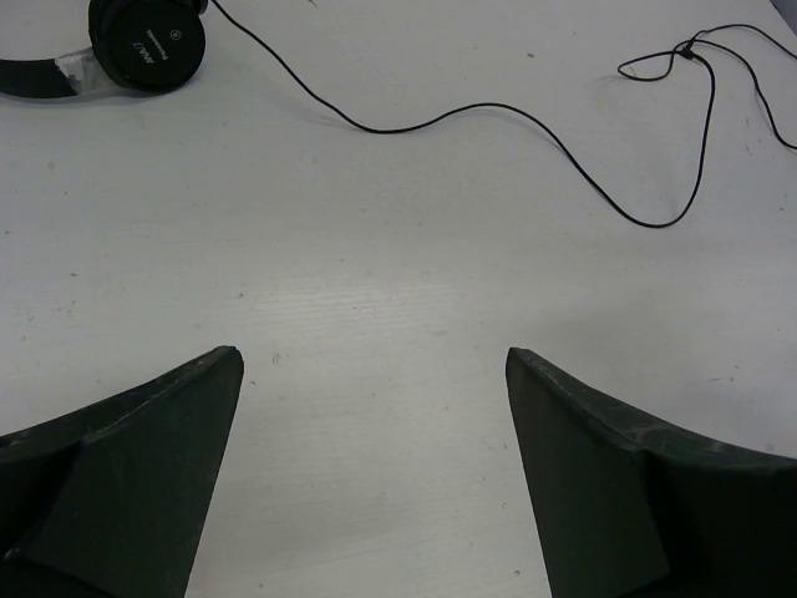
Tell me how far the end effector's fingertips are from the headphones.
Options: 11 inches | 19 inches
Answer: 11 inches
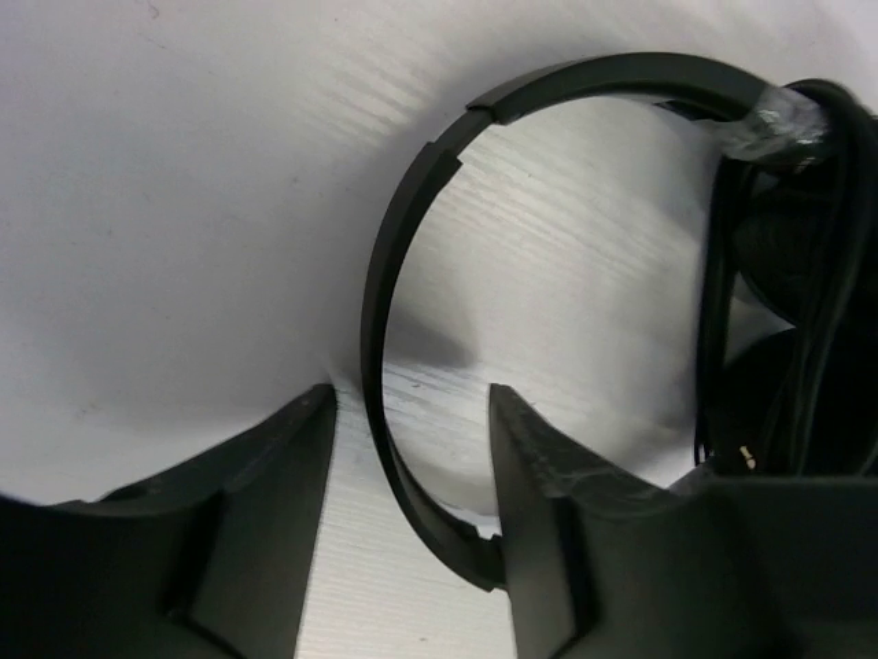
Tell me how far the end effector's fingertips are from the headphones at x=790, y=408.
Options: 4 inches | 7 inches
Answer: 4 inches
